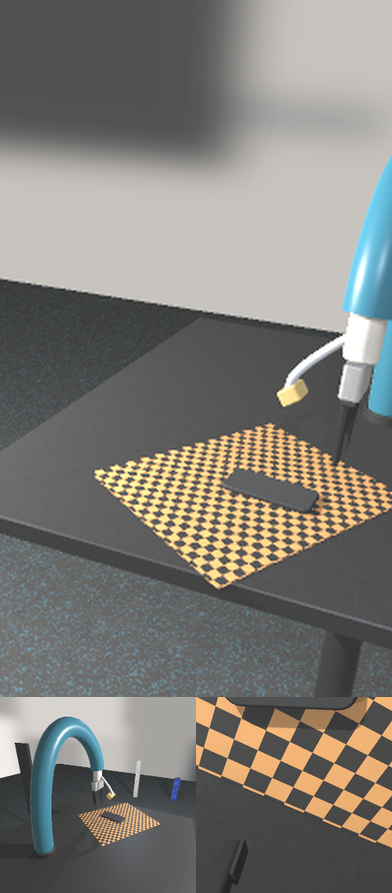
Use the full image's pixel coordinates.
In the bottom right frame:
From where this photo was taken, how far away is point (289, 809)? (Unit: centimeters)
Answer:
About 20.1 cm.
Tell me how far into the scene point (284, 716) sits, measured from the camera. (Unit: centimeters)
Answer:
Maybe 15.9 cm.
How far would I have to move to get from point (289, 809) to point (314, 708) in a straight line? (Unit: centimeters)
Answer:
Around 7.8 cm.
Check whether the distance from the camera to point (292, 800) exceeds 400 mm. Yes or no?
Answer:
no
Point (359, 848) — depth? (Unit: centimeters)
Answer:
Roughly 21.4 cm.
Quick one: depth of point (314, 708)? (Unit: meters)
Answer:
About 0.145 m.
